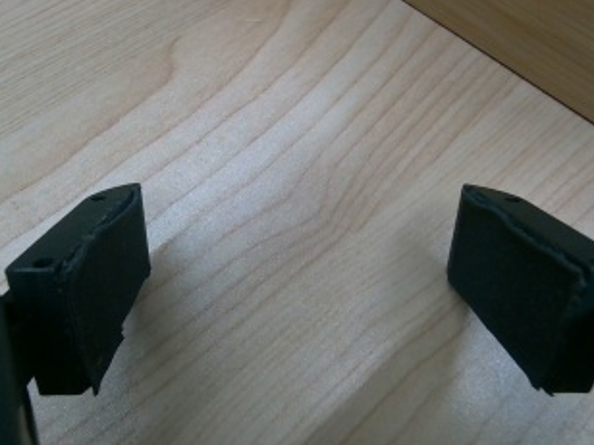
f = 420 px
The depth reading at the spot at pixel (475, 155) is 4.7 inches.
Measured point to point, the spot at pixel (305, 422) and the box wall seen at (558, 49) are 4.7 inches apart.
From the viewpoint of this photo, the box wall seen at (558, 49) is 4.7 inches away.
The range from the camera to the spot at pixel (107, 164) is 4.3 inches.
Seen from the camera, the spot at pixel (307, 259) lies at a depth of 4.1 inches.
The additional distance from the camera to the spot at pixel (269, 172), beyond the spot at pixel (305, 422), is 1.0 inches.
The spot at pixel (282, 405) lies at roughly 3.5 inches from the camera.
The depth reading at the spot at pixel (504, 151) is 4.8 inches.
